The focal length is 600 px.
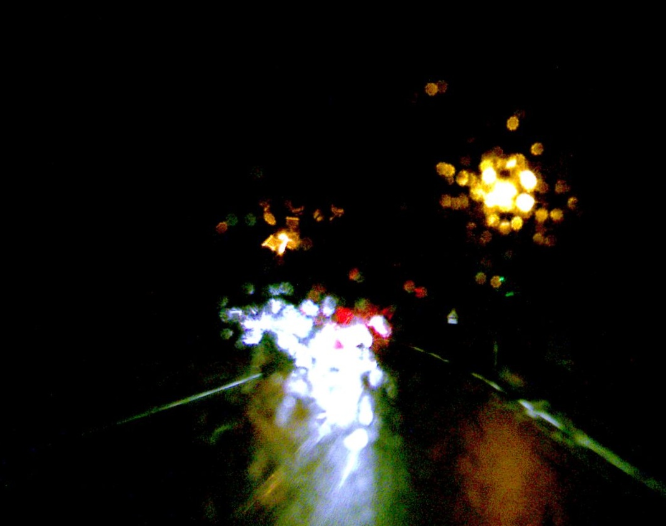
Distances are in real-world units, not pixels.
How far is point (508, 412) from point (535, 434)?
2624 mm

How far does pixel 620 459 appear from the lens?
6.33 m

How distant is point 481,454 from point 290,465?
91.0 inches

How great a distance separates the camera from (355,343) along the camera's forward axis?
2843 cm

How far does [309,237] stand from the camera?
2709cm

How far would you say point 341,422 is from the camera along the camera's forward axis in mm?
9878

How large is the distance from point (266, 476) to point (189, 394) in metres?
8.97

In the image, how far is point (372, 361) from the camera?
2848 centimetres

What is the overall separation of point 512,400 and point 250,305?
16092 millimetres

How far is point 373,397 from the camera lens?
1366cm

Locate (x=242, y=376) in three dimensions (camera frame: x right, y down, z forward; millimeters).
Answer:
(-2890, 3603, 19857)

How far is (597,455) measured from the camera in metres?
6.73

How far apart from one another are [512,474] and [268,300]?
2165 centimetres

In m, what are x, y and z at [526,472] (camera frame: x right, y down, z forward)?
(2.02, 2.17, 6.00)

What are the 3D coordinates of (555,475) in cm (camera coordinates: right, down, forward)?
(232, 219, 593)

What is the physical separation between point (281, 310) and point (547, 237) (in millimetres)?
17049

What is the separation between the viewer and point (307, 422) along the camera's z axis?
1014cm

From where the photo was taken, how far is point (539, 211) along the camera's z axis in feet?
116
